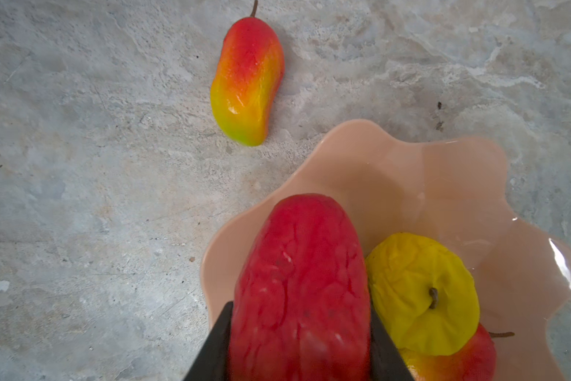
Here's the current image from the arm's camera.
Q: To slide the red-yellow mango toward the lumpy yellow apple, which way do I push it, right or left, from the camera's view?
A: right
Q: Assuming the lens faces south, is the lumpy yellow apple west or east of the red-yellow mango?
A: west
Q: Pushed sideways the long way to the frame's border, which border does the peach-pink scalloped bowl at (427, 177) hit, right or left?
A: left
